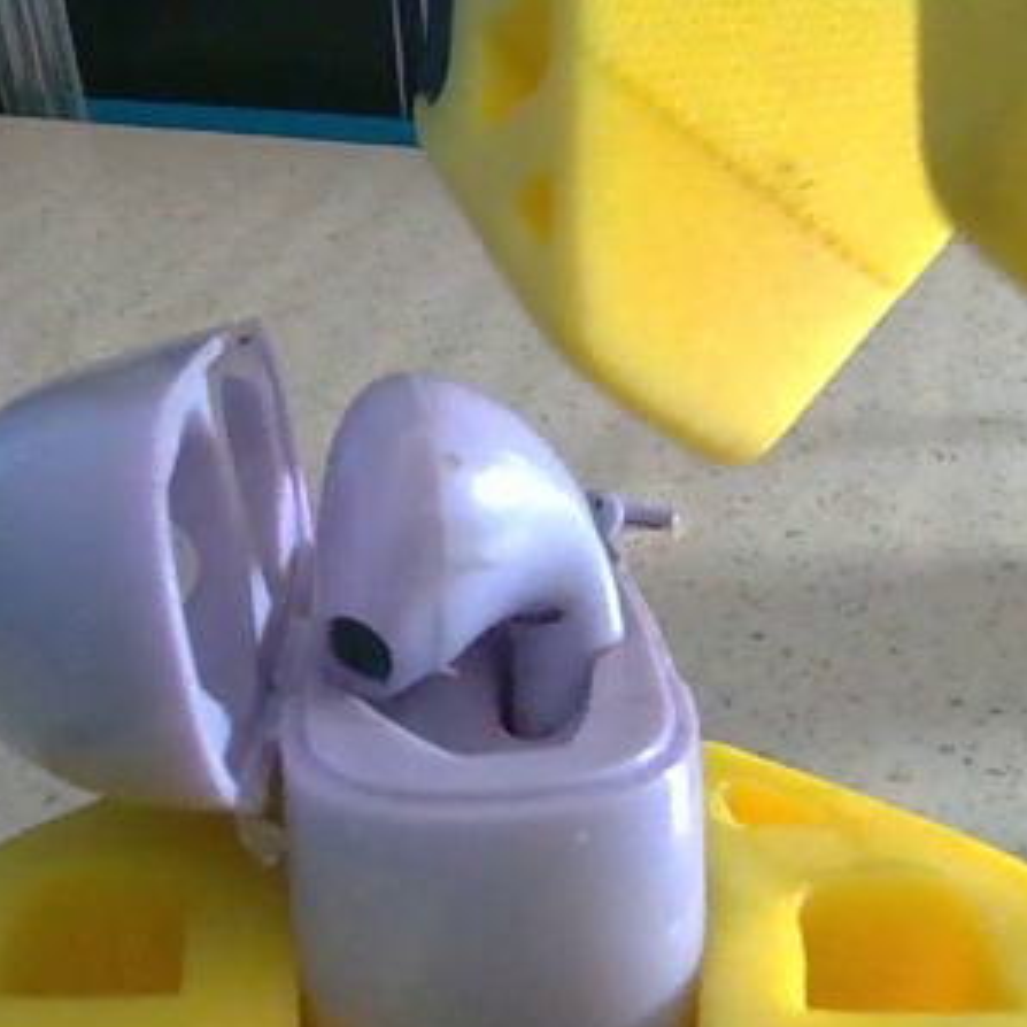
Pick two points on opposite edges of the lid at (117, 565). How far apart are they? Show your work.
Actual size ≈ 2.1 cm
Opposite edges: (117, 360), (117, 794)
Size in pixels = 794 - 360 = 434 px
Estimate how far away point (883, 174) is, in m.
0.10
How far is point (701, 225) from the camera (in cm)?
8.8
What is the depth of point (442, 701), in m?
0.06
